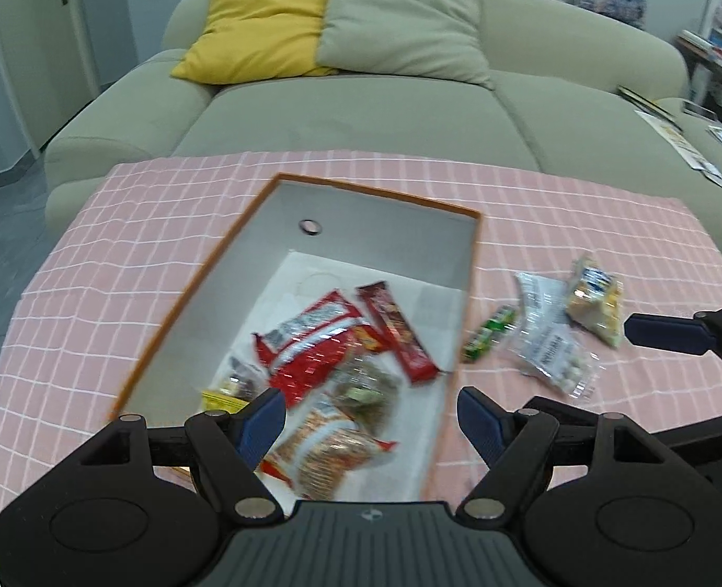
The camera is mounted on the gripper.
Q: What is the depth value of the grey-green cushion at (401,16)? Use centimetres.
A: Approximately 79.1 centimetres.
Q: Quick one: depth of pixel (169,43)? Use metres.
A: The camera is 0.942 metres from pixel (169,43).
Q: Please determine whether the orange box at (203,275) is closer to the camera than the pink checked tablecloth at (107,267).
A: yes
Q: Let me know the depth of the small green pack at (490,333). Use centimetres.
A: 37.2 centimetres from the camera.
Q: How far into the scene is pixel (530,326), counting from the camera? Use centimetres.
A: About 39.8 centimetres from the camera.
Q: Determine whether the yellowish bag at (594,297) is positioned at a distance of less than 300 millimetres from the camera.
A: no
